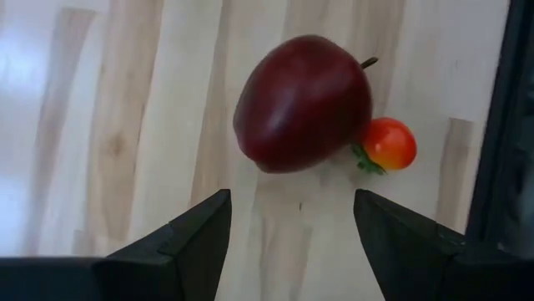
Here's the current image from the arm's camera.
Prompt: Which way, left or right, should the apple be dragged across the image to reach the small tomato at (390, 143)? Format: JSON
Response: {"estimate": "right"}

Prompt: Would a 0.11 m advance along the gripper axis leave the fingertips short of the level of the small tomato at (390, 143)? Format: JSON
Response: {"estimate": false}

